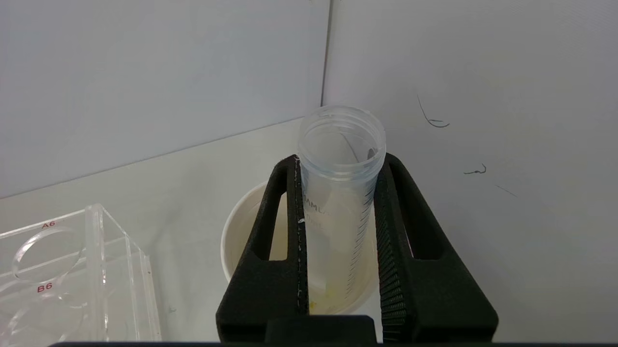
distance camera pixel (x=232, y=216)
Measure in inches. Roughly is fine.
That's 6 in.
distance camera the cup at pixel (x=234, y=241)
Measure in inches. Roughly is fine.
That's 6 in.
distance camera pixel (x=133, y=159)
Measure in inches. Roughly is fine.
That's 11 in.
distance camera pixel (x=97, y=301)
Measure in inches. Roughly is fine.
That's 6 in.
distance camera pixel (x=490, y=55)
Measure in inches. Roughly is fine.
That's 6 in.
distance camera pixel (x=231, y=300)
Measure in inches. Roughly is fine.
That's 3 in.
